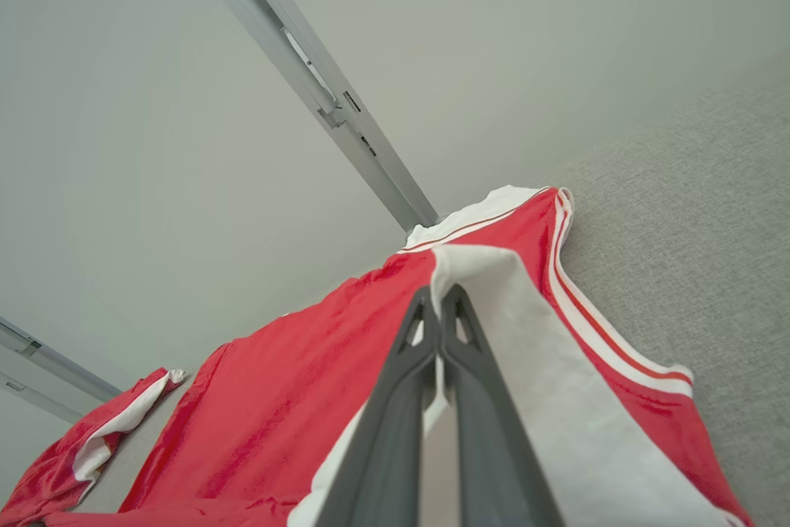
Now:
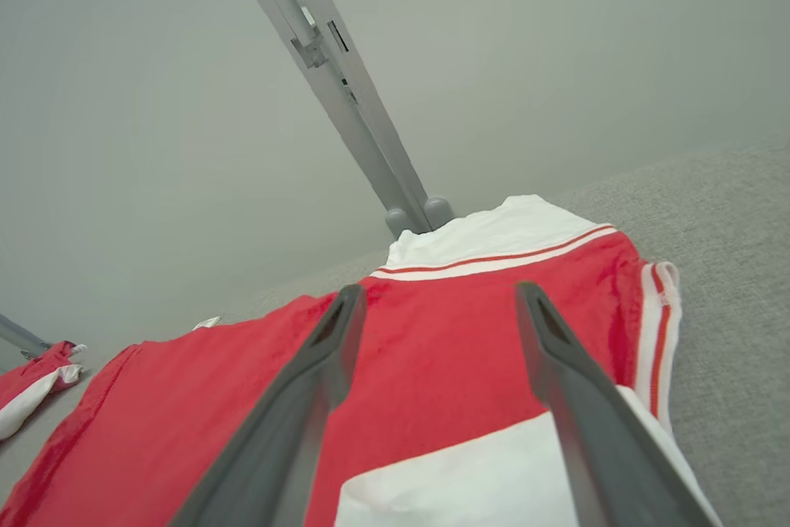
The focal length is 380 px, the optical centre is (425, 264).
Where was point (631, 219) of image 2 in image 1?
[566, 181]
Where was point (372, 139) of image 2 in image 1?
[387, 175]
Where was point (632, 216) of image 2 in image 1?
[567, 180]
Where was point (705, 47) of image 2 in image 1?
[639, 58]
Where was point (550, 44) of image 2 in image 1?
[514, 79]
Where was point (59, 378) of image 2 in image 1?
[169, 380]
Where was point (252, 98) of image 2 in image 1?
[291, 158]
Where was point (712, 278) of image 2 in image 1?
[607, 200]
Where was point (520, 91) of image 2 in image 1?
[498, 118]
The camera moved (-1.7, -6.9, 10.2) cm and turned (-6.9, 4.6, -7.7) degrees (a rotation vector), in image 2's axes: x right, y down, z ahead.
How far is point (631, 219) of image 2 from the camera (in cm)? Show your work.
In image 1: (566, 181)
Lens distortion: small
Corrected for the turn = (566, 181) rotated by (6.9, -4.6, 7.7) degrees = (549, 153)
Parallax in x = 549 - 631 = -82 px
Pixels from centre = 549 - 425 = 124 px
Depth = (focal length * move right - pixels from centre * move ahead) / parallax = (380 * (-1.7) - 124 * 10.2) / (-82) = (-646 - 1264.8) / (-82) = -1910.8 / (-82) = 23.3 cm
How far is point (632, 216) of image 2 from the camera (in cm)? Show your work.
In image 1: (567, 180)
Lens distortion: small
Corrected for the turn = (567, 180) rotated by (6.9, -4.6, 7.7) degrees = (550, 152)
Parallax in x = 550 - 632 = -82 px
Pixels from centre = 550 - 425 = 125 px
Depth = (focal length * move right - pixels from centre * move ahead) / parallax = (380 * (-1.7) - 125 * 10.2) / (-82) = (-646 - 1275) / (-82) = -1921 / (-82) = 23.4 cm
